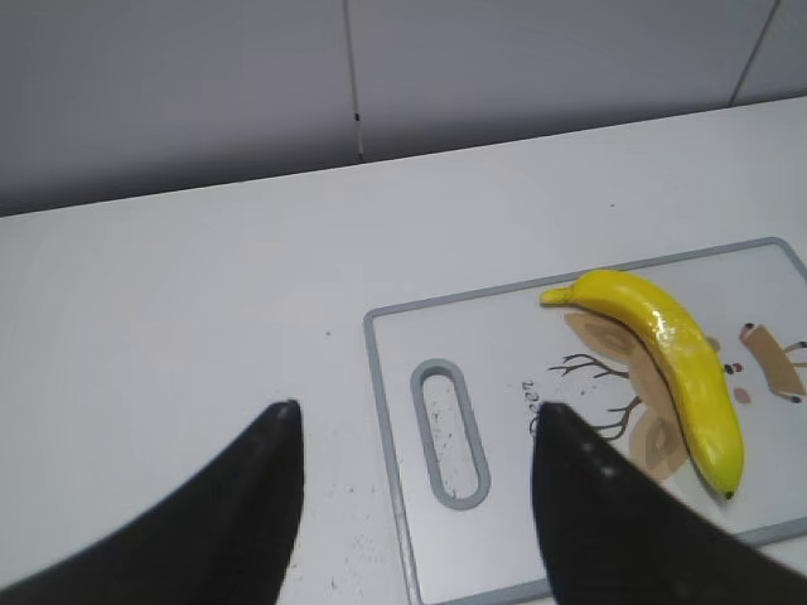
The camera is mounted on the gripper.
If you stood in front of the camera facing into its lens, which hand would be on the side of the banana located at (675, 366): left or right? left
If a curtain were drawn across the photo starting from the left edge, would the banana located at (675, 366) be hidden before the centre is? no
